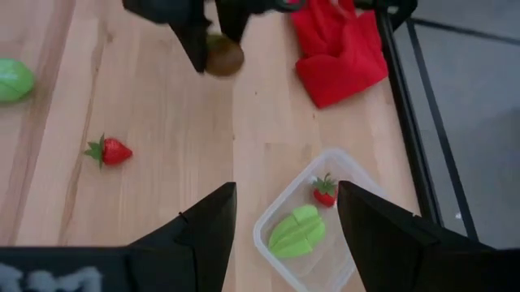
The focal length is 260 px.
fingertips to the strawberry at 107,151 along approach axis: 7.4 in
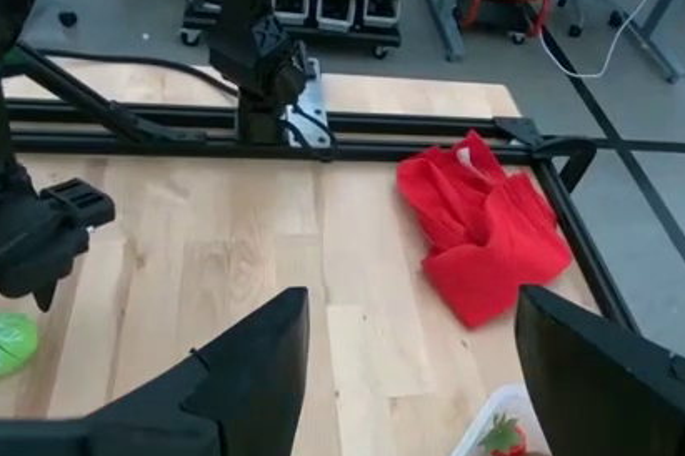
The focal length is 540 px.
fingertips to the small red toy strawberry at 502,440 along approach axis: 10.2 in
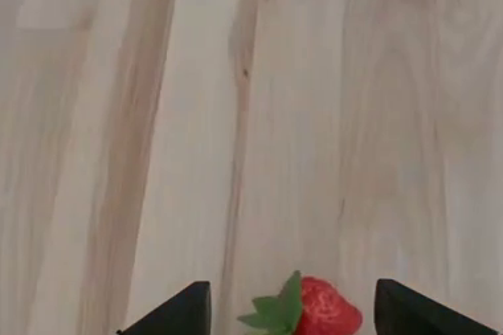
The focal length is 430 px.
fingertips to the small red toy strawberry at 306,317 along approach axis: 1.5 in
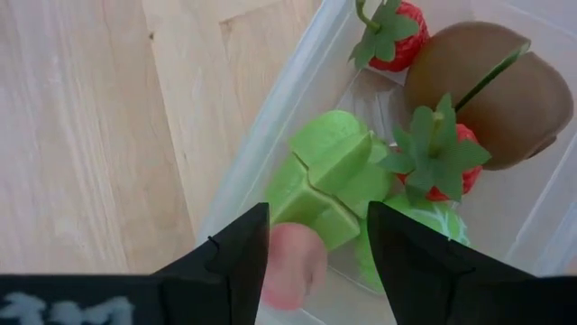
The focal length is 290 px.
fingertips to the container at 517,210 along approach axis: 1.5 in
